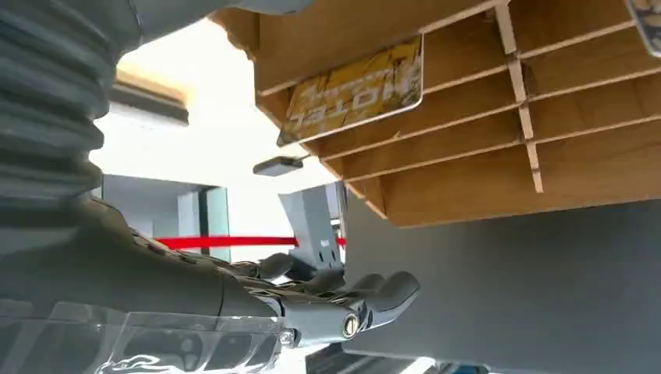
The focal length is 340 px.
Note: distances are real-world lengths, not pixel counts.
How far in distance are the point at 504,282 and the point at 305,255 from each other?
142.8cm

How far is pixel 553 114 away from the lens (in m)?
0.152

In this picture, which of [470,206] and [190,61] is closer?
[470,206]

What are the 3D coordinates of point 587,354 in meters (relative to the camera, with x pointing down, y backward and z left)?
(0.106, -0.215, -0.165)

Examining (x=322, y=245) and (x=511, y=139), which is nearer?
(x=511, y=139)

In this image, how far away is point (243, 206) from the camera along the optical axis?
3755 mm

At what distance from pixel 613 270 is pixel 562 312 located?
0.139 ft

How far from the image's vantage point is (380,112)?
0.101 meters

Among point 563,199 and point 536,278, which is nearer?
point 563,199

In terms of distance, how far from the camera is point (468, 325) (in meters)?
0.259

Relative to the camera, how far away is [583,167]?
0.612 ft

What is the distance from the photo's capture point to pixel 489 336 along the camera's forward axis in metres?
0.249

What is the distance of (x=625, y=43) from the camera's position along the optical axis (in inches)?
4.81

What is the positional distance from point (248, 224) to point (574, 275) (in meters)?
3.674

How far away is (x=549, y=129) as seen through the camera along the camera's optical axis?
5.96 inches

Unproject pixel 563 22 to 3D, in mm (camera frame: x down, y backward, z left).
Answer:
(-57, -114, -79)

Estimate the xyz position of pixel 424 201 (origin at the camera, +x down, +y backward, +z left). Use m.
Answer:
(0.008, -0.230, -0.063)

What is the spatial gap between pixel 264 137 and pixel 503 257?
1.003 feet

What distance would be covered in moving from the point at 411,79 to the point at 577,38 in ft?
0.196

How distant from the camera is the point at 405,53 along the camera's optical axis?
11.4 cm

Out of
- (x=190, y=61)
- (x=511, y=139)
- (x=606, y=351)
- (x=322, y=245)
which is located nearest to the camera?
(x=511, y=139)

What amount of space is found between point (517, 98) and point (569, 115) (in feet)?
0.110

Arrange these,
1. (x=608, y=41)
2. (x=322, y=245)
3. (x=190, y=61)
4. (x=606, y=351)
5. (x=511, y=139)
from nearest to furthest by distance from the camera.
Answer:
(x=608, y=41)
(x=511, y=139)
(x=606, y=351)
(x=190, y=61)
(x=322, y=245)
